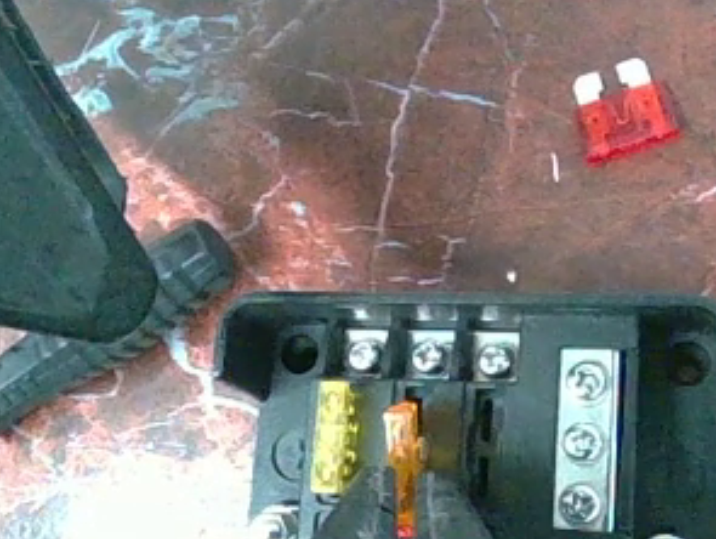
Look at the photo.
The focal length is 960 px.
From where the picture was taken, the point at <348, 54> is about 21.4cm away.
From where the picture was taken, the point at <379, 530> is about 11.7cm away.
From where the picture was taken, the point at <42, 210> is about 13.4cm away.
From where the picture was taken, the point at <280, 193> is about 21.1cm away.
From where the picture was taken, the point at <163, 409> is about 20.7cm away.
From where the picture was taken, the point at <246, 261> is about 20.9cm away.
